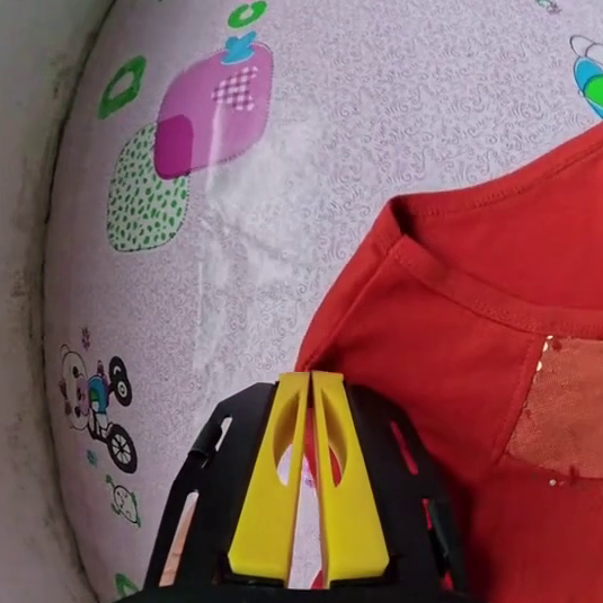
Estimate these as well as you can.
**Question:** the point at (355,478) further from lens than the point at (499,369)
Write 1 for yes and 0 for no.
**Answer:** 0

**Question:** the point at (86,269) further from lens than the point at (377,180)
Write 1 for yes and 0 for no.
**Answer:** 1

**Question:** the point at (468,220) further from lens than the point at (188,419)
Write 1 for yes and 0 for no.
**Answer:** 0

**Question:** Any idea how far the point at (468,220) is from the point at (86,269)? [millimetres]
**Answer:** 329

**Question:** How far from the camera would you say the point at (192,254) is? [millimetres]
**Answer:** 222

